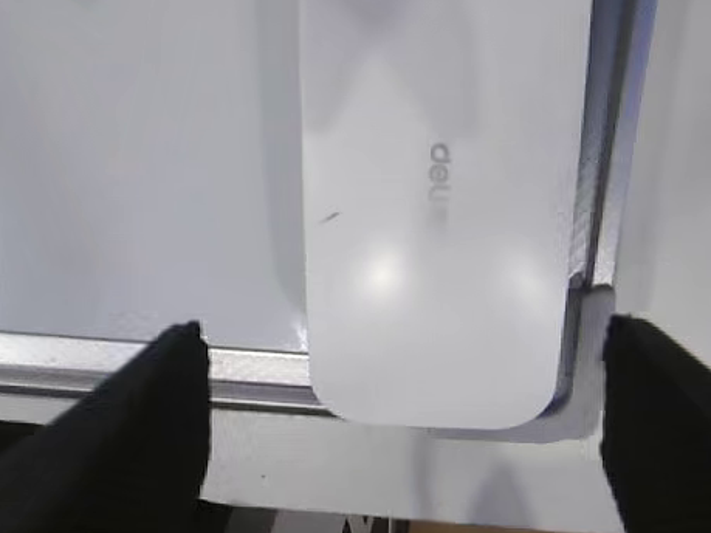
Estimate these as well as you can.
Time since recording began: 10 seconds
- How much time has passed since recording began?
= 10 seconds
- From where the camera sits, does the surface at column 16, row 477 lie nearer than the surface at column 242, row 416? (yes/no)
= yes
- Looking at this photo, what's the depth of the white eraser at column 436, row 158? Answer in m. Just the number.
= 0.163
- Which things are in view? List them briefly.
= White rounded block, pale panel with metal frame, light surface, two dark gripper fingers
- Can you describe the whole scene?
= A close-up view looks down on a smooth white block with rounded corners and faded grey lettering. It lies across the corner of a pale panel with a silvery metal frame, on a light surface. Dark, blurry gripper fingers reach in from the lower left and lower right.
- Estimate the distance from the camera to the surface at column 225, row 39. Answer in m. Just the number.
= 0.193
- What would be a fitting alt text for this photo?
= A white rounded block with faded grey lettering rests over the edge of a metal-framed panel, between two dark gripper fingers.
